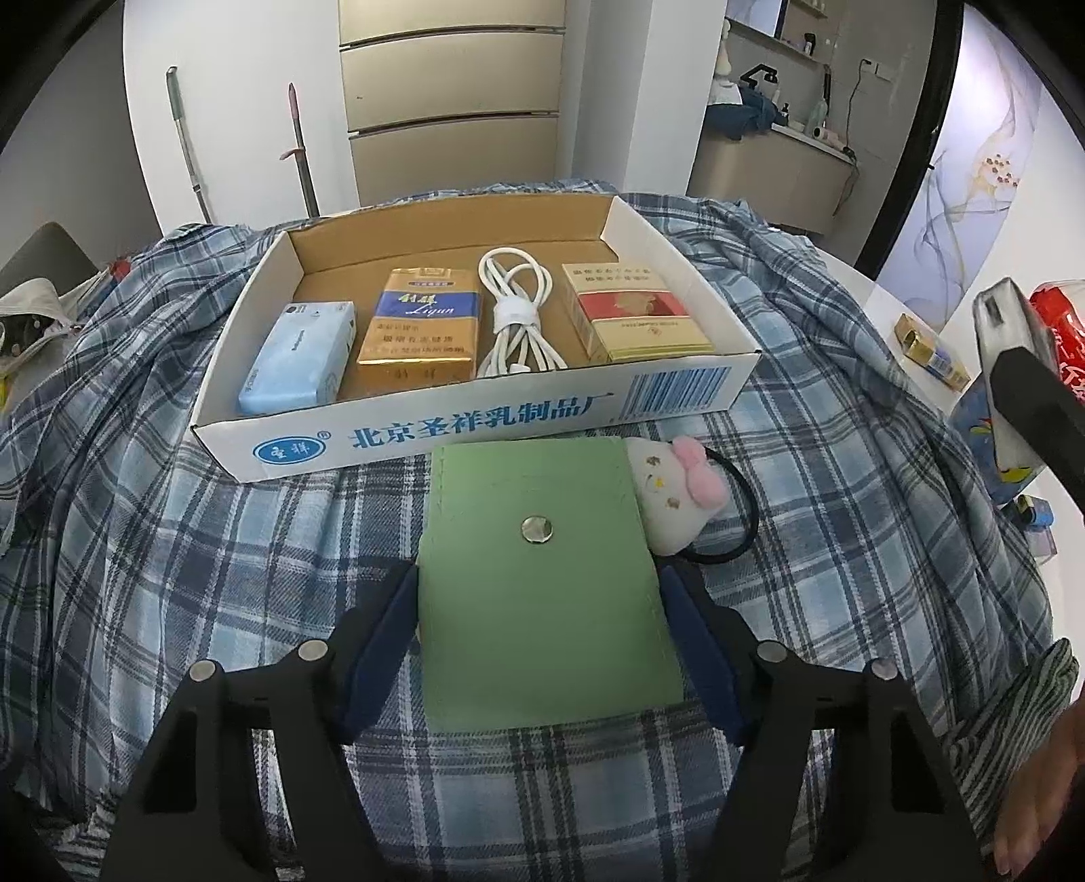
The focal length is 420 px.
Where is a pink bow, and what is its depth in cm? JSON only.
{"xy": [708, 485], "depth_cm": 14.0}
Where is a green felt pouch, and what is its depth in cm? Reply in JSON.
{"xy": [542, 577], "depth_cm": 11.7}
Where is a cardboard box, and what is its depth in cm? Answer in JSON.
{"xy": [474, 427], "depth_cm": 15.8}
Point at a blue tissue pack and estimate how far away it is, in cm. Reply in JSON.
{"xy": [298, 366], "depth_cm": 15.7}
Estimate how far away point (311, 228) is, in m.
0.222
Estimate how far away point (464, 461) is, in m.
0.142
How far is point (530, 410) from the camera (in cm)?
15.7
